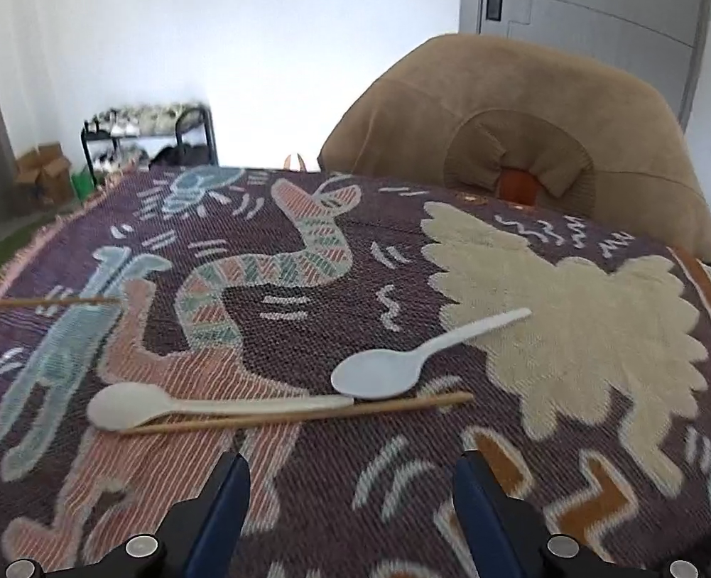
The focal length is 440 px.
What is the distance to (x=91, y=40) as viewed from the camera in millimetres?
1607

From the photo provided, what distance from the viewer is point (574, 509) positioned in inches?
7.06

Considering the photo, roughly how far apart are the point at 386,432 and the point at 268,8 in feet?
5.630

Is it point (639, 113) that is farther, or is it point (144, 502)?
point (639, 113)

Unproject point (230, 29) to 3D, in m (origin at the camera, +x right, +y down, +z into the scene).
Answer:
(-0.490, -1.072, 1.503)

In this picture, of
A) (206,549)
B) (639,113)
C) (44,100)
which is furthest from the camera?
(44,100)

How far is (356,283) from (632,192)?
1.290 feet

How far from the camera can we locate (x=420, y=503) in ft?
0.611

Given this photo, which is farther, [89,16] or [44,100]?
[44,100]

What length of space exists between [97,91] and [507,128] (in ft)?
6.922

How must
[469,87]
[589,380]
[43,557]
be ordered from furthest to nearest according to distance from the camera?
[469,87] → [589,380] → [43,557]

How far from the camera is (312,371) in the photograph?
0.252 m

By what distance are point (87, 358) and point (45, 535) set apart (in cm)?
12.8

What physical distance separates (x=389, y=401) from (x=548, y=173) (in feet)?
1.498

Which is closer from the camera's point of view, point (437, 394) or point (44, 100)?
point (437, 394)

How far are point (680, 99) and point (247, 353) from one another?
5.645ft

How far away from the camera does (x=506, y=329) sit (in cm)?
28.2

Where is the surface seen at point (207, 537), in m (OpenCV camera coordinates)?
(-0.030, 0.049, 0.075)

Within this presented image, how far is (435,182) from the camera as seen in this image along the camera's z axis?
0.604 m

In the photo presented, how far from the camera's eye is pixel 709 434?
20.7cm

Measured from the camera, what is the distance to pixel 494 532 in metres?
0.076

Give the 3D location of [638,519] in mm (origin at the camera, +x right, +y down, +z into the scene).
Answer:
(151, 114, 170)

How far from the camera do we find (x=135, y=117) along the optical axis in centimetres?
161.5
